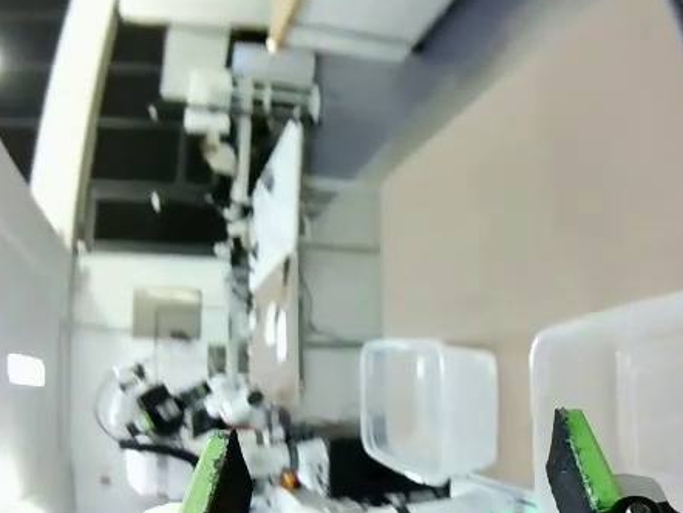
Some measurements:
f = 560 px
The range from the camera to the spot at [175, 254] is 4.97 meters.
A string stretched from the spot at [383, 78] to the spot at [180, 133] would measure 2.19 meters.
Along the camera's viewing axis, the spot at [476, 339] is 0.84 meters out.
